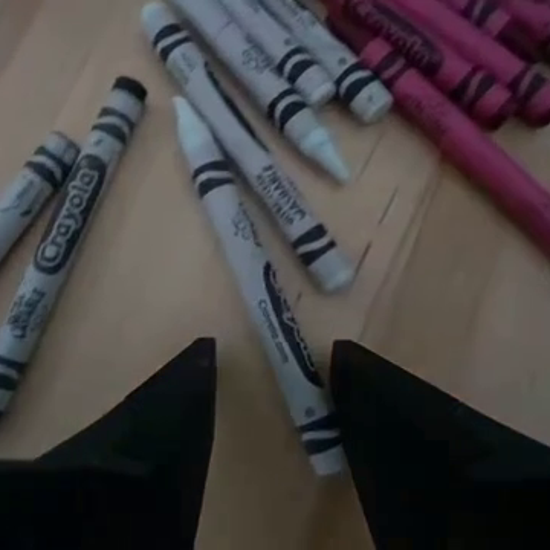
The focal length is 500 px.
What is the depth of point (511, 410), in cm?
10.8
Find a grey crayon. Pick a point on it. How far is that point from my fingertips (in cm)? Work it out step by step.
Where the fingertips would meet: at (278, 366), depth ≈ 11.0 cm
Grey crayon: at (271, 315), depth ≈ 10.5 cm
Forward = object depth - fingertip depth = 10.5 - 11.0 = -0.5 cm
Right of the fingertips ≈ -0.2 cm
Down from the fingertips ≈ -1.1 cm
Straight-line distance = √(forward² + right² + down²) = √((-0.5)² + (-0.2)² + (-1.1)²) = 1.2 cm
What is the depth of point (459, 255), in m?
0.12
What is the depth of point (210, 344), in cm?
10.2
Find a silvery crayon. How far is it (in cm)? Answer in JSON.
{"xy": [284, 107], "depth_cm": 11.5}
